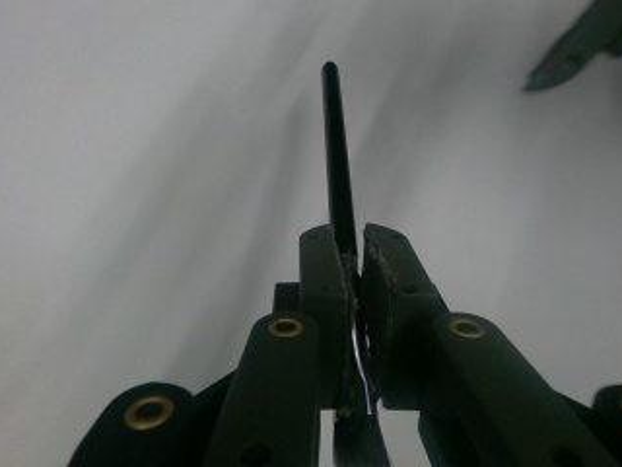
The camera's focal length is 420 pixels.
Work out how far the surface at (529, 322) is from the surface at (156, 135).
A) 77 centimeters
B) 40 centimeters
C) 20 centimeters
C
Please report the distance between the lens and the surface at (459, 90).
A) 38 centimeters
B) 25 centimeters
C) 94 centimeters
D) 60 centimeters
B
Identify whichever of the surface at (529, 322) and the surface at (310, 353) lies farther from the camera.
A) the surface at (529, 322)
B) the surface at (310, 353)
A
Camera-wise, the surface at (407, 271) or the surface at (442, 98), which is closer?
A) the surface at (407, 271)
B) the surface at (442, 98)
A
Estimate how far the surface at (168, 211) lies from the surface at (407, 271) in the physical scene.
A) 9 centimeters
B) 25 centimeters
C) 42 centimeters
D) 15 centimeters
D
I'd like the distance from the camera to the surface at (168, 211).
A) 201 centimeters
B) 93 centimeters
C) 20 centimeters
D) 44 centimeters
C
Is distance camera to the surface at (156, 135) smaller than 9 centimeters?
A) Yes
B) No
B
